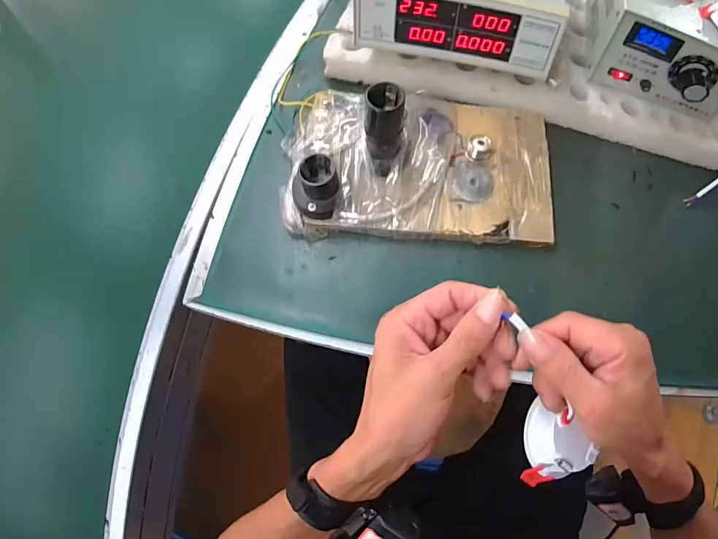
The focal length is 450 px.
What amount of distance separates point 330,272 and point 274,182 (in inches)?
4.75

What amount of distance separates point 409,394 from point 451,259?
0.21m

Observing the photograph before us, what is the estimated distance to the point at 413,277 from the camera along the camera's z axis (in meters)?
0.43

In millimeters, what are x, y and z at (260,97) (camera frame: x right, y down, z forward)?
(-132, -210, 529)

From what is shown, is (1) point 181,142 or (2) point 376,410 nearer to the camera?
(2) point 376,410

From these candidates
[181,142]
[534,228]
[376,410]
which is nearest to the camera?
[376,410]

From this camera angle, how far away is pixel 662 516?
259 millimetres

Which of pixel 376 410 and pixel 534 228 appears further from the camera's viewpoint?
pixel 534 228

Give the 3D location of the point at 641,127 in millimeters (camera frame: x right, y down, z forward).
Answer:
(331, -166, 436)

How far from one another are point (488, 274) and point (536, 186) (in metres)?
0.11

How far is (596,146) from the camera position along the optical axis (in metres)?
0.47

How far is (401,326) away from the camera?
28.5 cm

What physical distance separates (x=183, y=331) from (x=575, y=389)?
1.354ft

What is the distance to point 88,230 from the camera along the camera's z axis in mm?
1681

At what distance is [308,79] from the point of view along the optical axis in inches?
20.71

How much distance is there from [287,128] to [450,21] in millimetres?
220

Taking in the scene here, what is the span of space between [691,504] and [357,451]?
0.849ft

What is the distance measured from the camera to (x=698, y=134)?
431 mm

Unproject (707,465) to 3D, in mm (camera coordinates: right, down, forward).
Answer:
(984, 639, 947)

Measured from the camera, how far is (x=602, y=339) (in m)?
0.24

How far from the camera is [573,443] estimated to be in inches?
10.98

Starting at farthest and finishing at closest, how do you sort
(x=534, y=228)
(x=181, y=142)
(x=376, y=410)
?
(x=181, y=142) > (x=534, y=228) > (x=376, y=410)
